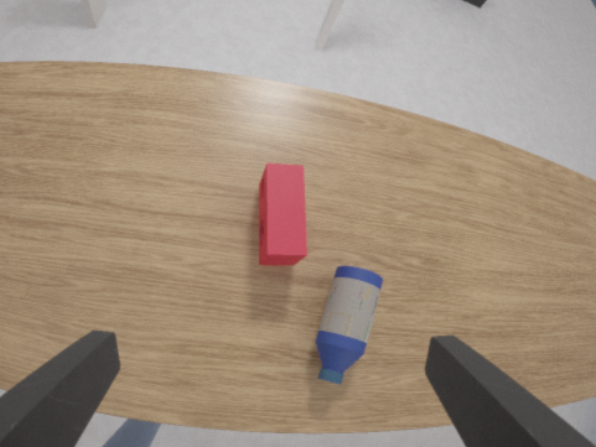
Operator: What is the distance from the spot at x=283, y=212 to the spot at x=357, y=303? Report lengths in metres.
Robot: 0.135
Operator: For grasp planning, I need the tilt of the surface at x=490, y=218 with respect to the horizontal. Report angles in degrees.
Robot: 0
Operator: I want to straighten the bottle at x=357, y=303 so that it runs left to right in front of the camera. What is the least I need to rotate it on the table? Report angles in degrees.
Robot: 73
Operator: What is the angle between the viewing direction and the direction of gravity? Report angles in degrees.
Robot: 22
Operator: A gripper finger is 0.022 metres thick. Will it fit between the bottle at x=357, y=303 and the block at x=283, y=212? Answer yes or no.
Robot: yes
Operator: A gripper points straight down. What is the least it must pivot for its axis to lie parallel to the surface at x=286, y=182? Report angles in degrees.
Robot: 90
